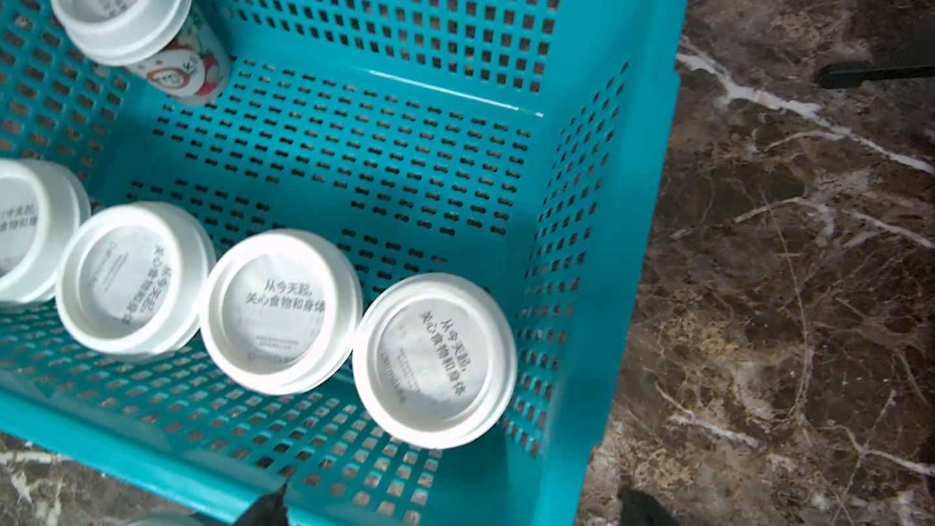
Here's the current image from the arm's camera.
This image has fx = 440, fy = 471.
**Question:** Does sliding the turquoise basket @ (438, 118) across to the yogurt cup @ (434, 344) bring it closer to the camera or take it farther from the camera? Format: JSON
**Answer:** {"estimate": "closer"}

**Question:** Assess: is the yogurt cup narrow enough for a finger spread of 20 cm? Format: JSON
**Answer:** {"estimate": true}

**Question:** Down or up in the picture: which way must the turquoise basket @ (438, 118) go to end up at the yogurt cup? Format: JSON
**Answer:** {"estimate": "down"}

